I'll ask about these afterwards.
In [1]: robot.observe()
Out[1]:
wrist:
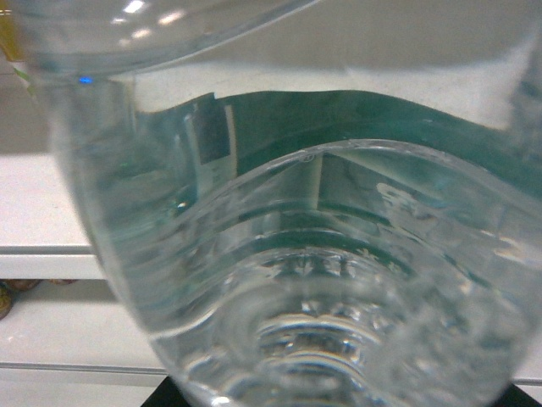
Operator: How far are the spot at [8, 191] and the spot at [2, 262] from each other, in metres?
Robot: about 0.090 meters
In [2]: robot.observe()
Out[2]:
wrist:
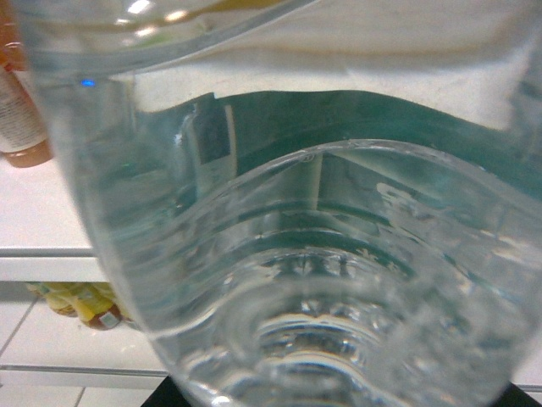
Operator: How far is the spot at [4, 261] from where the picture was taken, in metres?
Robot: about 0.309 meters
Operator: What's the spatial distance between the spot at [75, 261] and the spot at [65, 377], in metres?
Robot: about 0.342 meters
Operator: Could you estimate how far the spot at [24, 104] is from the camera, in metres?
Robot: about 0.357 meters
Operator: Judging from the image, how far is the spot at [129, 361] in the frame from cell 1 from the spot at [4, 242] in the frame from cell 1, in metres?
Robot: about 0.290 meters
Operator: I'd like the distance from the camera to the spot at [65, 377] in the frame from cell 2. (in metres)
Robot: about 0.517 meters
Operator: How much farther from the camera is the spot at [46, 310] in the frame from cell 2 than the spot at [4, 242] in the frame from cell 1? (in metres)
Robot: 0.309 meters
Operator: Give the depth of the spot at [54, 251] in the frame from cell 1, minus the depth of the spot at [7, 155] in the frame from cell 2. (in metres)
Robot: -0.100 meters
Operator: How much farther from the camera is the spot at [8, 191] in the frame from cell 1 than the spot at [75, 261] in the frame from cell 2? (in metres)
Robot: 0.053 meters
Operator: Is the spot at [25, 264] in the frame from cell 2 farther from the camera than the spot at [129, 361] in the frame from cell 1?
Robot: no
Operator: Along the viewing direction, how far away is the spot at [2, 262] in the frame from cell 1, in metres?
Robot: about 0.298 meters
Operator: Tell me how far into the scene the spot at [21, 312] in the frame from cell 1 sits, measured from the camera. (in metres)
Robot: about 0.583 meters
